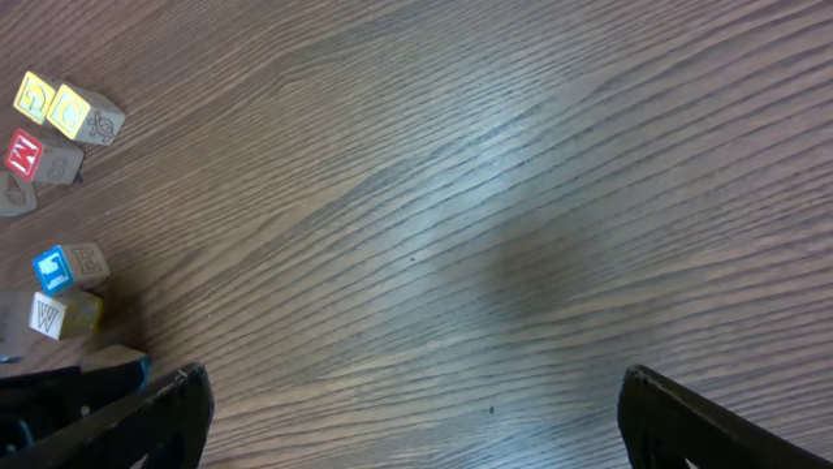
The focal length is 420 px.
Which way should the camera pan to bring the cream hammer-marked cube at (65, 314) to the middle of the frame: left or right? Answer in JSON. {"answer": "left"}
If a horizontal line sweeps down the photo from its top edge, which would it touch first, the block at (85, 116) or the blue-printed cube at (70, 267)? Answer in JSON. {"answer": "the block"}
